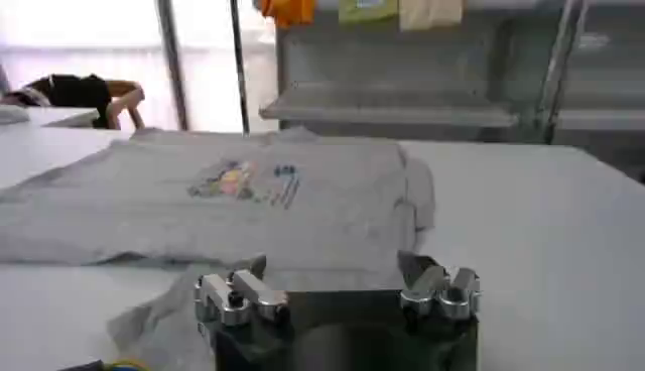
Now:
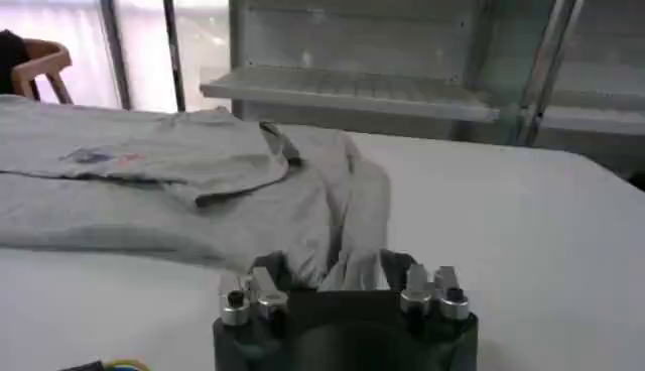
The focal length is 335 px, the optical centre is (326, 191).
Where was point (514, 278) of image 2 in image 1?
[514, 216]
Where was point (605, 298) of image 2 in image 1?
[569, 224]
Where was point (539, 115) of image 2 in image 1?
[554, 116]
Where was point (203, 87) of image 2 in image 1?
[262, 111]
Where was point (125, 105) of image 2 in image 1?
[183, 126]
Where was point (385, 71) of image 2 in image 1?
[414, 86]
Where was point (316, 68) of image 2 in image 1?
[353, 88]
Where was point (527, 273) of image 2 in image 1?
[523, 214]
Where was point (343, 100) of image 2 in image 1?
[380, 115]
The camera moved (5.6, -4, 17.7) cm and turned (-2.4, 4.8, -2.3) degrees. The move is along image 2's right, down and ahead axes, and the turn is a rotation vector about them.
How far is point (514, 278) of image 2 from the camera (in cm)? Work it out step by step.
Match in image 1: (514, 216)
Lens distortion: small
With the camera's turn undone = (514, 216) rotated by (2.4, -4.8, 2.3) degrees = (477, 208)
Parallax in y = 208 - 278 = -70 px
Pixels from centre = 208 - 191 = 17 px
Depth = (focal length × move down - pixels from centre × move ahead) / parallax = (335 × (-4) - 17 × 17.7) / (-70) = (-1340 - 300.9) / (-70) = -1640.9 / (-70) = 23.4 cm
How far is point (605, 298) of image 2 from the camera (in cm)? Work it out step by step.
Match in image 1: (569, 224)
Lens distortion: small
With the camera's turn undone = (569, 224) rotated by (2.4, -4.8, 2.3) degrees = (527, 217)
Parallax in y = 217 - 298 = -81 px
Pixels from centre = 217 - 191 = 26 px
Depth = (focal length × move down - pixels from centre × move ahead) / parallax = (335 × (-4) - 26 × 17.7) / (-81) = (-1340 - 460.2) / (-81) = -1800.2 / (-81) = 22.2 cm
